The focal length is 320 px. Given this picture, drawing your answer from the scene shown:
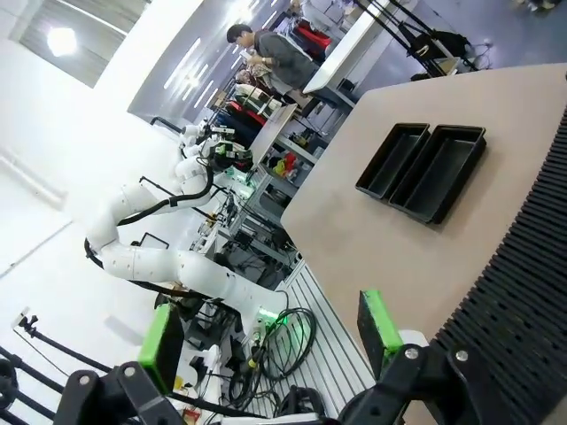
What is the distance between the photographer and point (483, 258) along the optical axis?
368 mm

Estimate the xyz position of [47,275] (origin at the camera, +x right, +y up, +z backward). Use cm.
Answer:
(-248.7, -59.1, -269.0)

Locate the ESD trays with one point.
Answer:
(393,160)

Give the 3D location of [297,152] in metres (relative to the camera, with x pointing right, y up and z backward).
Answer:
(0.107, 0.553, -2.615)

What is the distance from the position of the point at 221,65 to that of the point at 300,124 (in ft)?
11.414

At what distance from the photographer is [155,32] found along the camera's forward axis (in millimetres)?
3462

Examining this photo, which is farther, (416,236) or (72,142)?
(72,142)

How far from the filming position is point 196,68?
17.911ft

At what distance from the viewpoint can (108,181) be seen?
3810 mm

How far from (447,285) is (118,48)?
4486 mm

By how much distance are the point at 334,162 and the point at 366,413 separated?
0.987 meters

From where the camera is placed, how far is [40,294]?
8.036ft

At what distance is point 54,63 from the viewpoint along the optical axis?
10.366 feet

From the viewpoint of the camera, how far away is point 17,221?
2901 mm

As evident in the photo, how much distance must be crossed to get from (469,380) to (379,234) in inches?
21.60

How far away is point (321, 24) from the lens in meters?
4.782

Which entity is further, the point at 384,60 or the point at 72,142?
the point at 384,60

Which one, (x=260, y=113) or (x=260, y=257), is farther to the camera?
(x=260, y=113)
